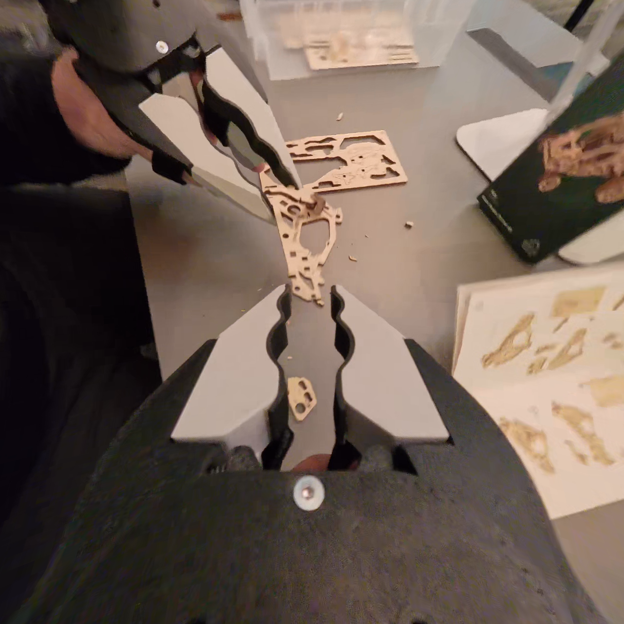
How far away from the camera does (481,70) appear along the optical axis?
1.331 feet

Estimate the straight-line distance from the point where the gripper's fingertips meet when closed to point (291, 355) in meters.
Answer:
0.09

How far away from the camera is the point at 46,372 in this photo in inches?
8.39

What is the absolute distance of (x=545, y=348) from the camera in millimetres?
202

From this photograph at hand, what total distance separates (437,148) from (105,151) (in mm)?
357

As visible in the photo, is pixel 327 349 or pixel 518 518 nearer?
pixel 518 518

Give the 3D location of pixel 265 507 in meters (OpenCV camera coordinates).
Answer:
(-0.008, 0.035, 0.047)

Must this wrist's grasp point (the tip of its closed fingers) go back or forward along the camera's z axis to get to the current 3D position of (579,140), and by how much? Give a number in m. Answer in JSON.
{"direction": "forward", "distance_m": 0.054}

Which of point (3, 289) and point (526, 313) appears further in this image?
point (3, 289)

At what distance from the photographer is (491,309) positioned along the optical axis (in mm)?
176

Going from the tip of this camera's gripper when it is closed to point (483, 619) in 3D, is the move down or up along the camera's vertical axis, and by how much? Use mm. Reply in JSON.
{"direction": "down", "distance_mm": 58}

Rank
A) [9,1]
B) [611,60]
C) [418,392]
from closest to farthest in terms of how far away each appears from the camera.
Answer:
[418,392], [611,60], [9,1]

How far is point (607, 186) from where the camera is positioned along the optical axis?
19.9cm

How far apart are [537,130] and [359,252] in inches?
12.40

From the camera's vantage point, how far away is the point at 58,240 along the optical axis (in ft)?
0.89

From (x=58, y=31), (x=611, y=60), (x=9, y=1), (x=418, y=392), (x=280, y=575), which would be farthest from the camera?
(x=9, y=1)

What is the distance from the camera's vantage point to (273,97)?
35.8 centimetres

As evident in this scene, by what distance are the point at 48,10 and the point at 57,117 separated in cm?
8.8

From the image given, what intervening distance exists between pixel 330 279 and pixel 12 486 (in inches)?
10.87

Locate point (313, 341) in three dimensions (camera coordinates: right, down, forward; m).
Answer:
(0.001, 0.025, 0.226)

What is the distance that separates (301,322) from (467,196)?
24.4 cm

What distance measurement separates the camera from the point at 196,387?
7.5cm

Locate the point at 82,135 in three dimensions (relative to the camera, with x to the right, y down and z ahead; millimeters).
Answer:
(-183, -141, 209)

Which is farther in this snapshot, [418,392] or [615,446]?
[615,446]

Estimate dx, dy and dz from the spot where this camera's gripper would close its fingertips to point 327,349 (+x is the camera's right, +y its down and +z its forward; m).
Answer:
(0.013, 0.047, 0.071)

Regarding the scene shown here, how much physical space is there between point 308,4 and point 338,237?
11.27 inches

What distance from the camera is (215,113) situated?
0.19 meters
